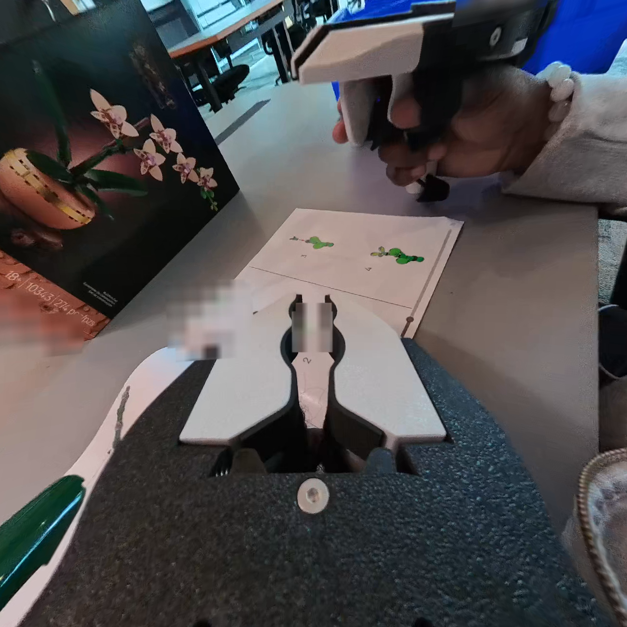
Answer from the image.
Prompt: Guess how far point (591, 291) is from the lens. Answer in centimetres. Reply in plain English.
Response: The camera is 15.4 cm from point (591, 291).

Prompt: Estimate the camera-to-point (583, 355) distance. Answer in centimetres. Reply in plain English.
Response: Maybe 13.6 cm.

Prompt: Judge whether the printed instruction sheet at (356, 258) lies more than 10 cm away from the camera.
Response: yes

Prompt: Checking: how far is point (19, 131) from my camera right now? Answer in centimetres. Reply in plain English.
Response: The depth is 19.8 cm.

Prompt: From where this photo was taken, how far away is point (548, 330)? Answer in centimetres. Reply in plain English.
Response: Maybe 14.8 cm.

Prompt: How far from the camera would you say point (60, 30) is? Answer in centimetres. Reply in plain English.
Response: It's about 20.2 cm away.

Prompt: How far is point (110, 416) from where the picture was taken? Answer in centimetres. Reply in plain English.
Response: Roughly 19.9 cm from the viewpoint.

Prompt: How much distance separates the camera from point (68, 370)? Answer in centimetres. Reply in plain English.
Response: The depth is 25.4 cm.

